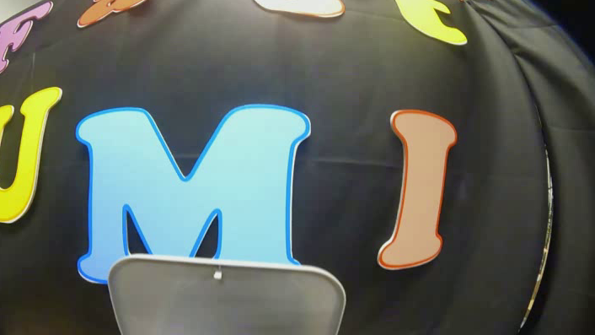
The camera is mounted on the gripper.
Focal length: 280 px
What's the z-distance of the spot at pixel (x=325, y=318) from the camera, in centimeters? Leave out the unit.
16.7
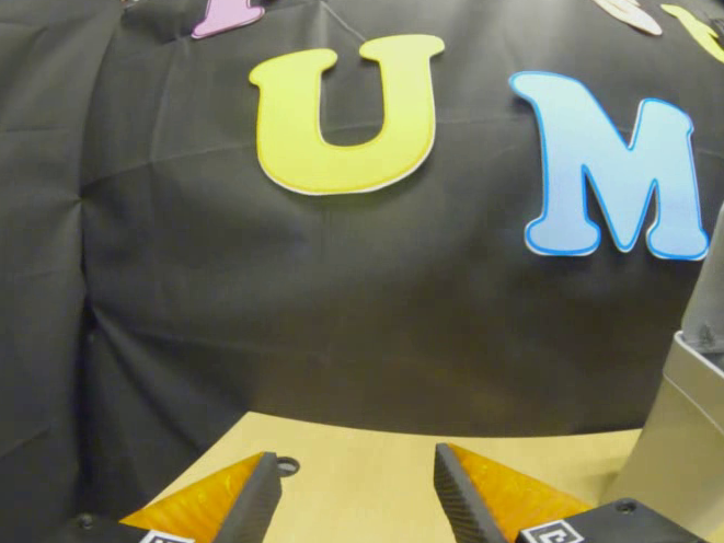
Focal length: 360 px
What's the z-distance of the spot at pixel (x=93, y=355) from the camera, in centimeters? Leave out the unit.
69.0
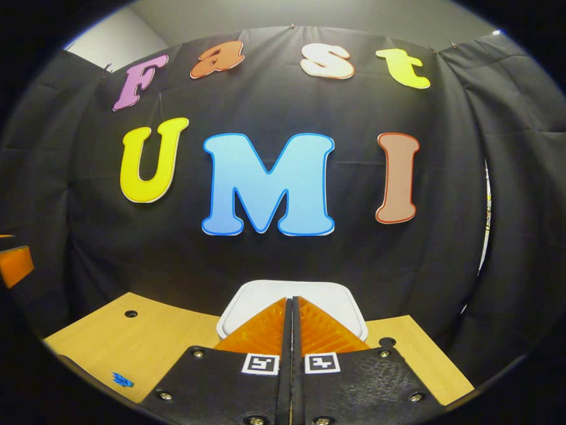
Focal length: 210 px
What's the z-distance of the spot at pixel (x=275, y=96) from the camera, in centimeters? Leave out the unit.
49.7
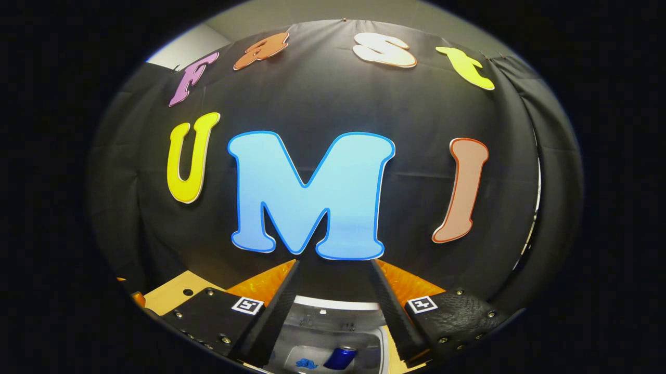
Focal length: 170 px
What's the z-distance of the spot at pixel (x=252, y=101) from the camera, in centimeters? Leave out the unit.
30.6
